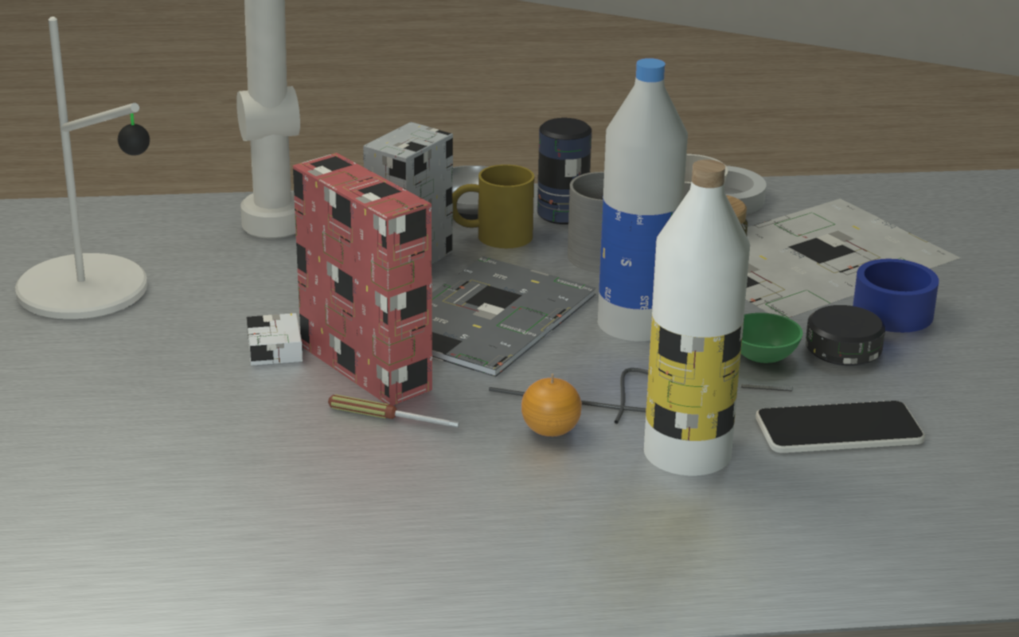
How far does the bowl at pixel x=769, y=337 sit from the mug at pixel x=501, y=206?
0.38 meters
Say the depth of the bowl at pixel x=769, y=337.
1.98 meters
Compute the norm of the vector from the point at x=461, y=40 to the point at x=385, y=311.
3.55 meters
hey which is further back, the mug at pixel x=501, y=206 or the point at x=374, y=416
The mug at pixel x=501, y=206
What's the distance from my viewpoint to the point at x=729, y=53?
5.19 meters
Is the bottle at pixel x=638, y=200 less than 3 meters away from where the picture was taken? Yes or no?
Yes
Which has the lower depth value, the point at x=461, y=40 or the can at pixel x=845, y=335?
The can at pixel x=845, y=335
Are the camera and the point at x=673, y=456 separated by more than 0.78 meters? Yes or no?
Yes
